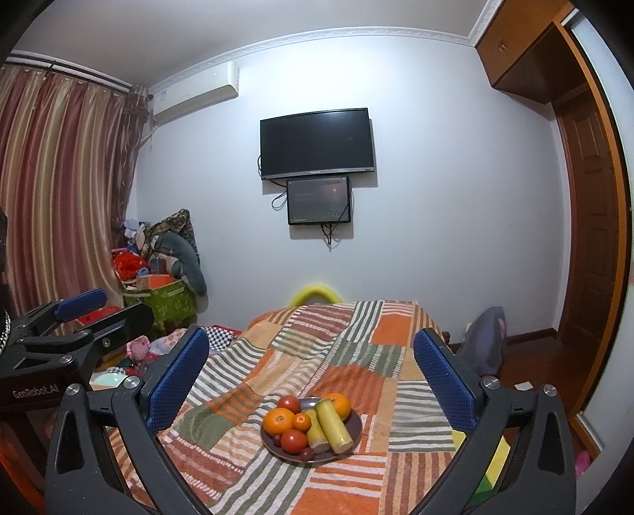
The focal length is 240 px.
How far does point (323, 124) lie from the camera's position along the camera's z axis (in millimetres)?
1382

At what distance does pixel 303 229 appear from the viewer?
159.0 centimetres

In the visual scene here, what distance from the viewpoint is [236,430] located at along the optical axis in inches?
15.41

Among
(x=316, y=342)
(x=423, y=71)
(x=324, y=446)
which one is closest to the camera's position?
(x=324, y=446)

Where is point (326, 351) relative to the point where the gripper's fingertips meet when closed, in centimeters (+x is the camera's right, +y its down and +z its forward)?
(4.7, 22.0, 54.0)

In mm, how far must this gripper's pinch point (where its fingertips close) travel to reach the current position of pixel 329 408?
337

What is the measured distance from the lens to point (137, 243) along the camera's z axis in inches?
63.23

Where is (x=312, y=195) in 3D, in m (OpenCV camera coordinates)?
(0.018, -0.406, 1.465)

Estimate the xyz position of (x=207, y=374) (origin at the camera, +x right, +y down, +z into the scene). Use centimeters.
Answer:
(-26.5, 29.1, 54.9)

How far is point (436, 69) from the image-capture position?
1.186m

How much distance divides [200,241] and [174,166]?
698mm

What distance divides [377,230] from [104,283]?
1.988 meters

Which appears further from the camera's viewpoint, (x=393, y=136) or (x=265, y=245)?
(x=265, y=245)

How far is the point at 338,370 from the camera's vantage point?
590mm

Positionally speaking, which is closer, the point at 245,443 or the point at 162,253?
the point at 245,443

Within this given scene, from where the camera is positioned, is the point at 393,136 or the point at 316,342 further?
the point at 393,136

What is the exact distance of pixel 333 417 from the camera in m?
0.359

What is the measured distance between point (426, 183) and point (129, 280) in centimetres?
216.4

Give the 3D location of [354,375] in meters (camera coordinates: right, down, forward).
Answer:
(0.116, 0.292, 0.577)

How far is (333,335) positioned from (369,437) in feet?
1.381

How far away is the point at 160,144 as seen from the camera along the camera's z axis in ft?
5.595

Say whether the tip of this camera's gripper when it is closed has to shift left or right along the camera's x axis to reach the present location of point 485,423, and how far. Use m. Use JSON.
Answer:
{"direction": "right", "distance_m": 0.056}

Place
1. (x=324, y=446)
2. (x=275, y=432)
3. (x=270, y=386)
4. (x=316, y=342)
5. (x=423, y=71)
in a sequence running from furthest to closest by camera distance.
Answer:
(x=423, y=71), (x=316, y=342), (x=270, y=386), (x=275, y=432), (x=324, y=446)

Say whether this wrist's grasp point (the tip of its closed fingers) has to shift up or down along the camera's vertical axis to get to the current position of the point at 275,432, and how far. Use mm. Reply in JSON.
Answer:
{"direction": "down", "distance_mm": 270}

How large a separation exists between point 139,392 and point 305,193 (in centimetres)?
148.2

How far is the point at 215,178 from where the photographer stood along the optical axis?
5.414 feet

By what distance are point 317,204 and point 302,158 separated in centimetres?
31.4
